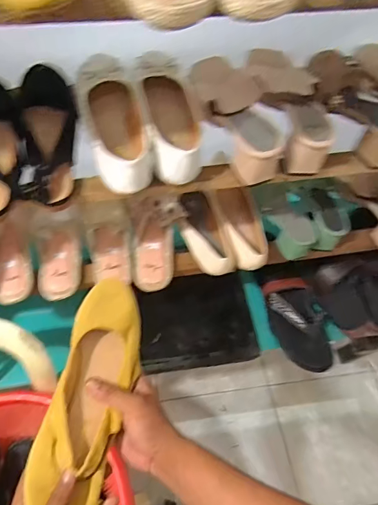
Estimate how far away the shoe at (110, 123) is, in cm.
54.7
